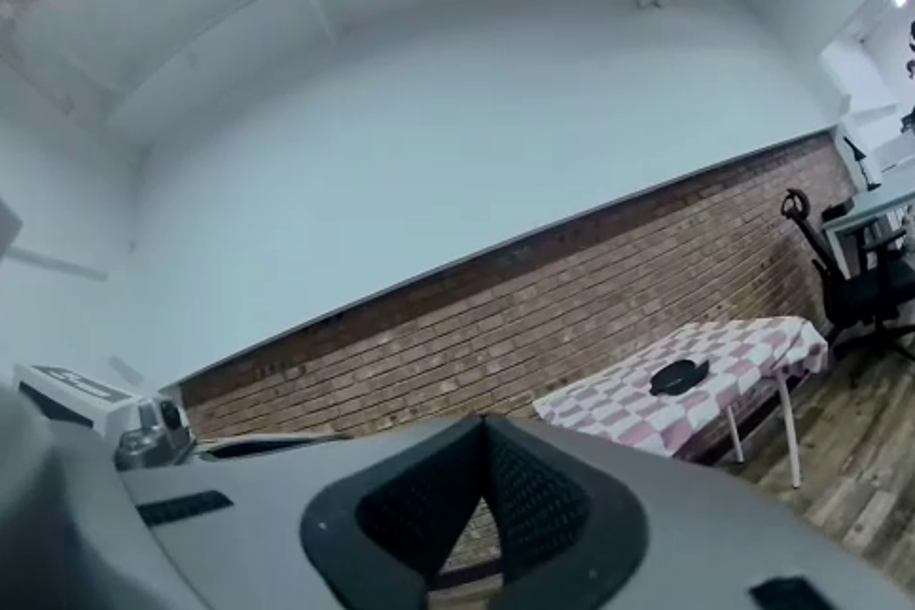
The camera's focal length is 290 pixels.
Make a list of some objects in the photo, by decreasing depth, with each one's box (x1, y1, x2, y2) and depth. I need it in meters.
- pink checkered tablecloth: [534, 316, 828, 457], 0.814 m
- black round object: [650, 360, 709, 396], 0.717 m

